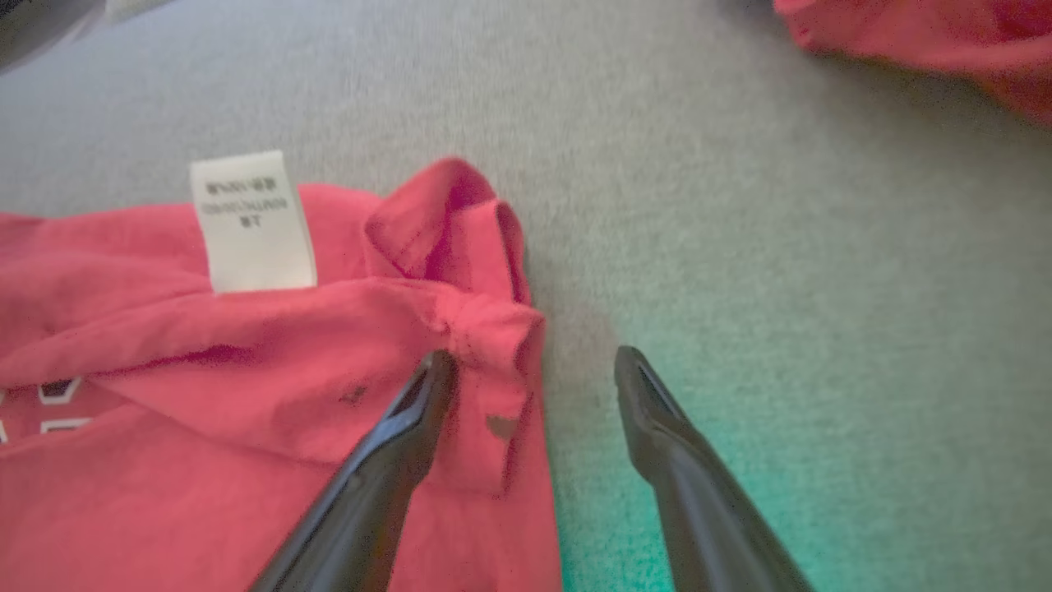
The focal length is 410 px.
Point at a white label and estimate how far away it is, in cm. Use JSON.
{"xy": [246, 198], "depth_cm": 9.8}
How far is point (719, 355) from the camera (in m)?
0.10
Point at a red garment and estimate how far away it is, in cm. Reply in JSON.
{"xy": [239, 385], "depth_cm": 10.4}
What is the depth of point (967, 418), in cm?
9.2
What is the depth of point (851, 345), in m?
0.10
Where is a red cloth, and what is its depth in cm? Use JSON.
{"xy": [966, 31], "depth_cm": 9.6}
